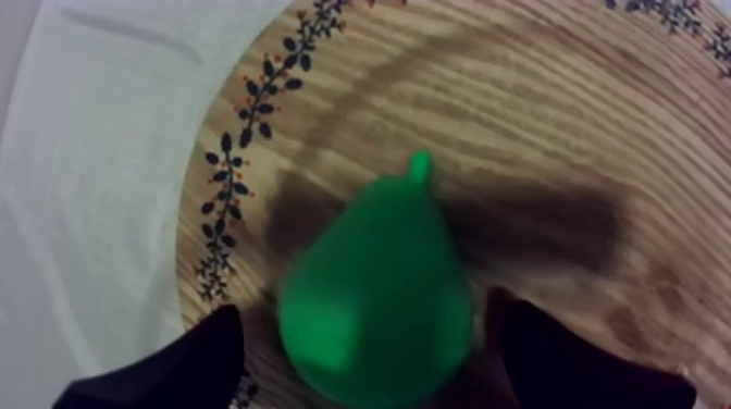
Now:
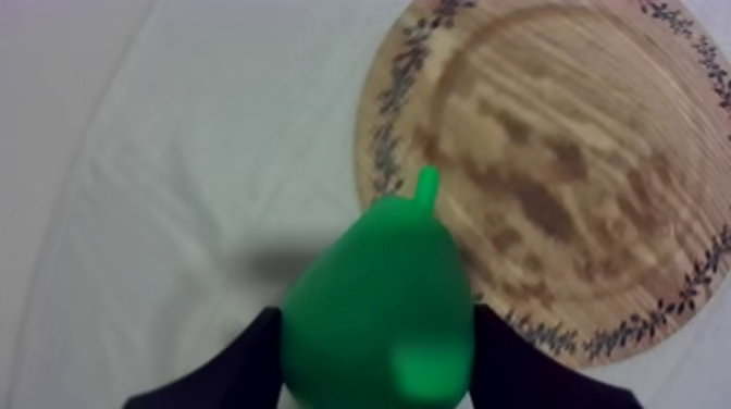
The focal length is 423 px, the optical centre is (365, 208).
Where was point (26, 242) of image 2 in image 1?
out of view
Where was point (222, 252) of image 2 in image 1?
out of view
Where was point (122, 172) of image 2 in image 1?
[36, 341]
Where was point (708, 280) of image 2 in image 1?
out of view
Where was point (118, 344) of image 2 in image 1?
out of view
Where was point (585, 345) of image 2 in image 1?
out of view
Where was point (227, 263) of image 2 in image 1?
out of view
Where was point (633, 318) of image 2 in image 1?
out of view
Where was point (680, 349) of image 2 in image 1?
out of view
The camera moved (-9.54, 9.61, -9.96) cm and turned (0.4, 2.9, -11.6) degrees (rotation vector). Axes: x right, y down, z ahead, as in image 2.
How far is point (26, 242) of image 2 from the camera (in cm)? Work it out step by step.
Same point in image 1: out of view, so can't triangulate
Depth ≈ 34.7 cm
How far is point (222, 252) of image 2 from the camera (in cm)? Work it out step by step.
Same point in image 1: out of view, so can't triangulate
Depth ≈ 34.1 cm
